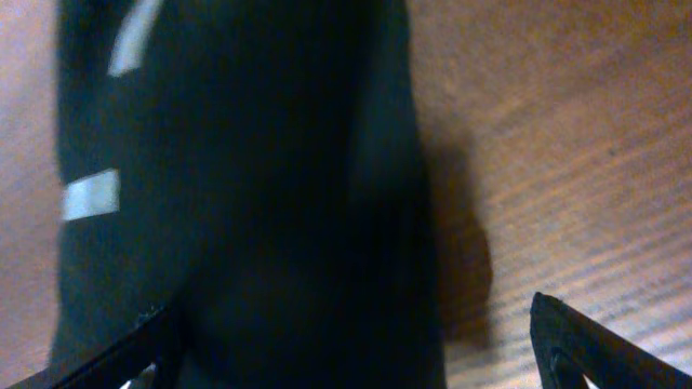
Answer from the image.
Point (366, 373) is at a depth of 12.8cm.
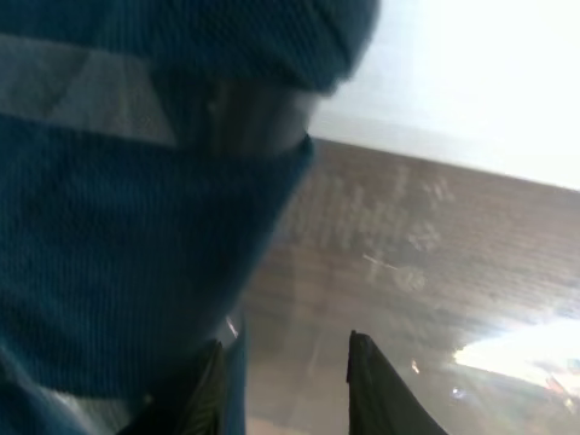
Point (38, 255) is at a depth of 7.6cm.
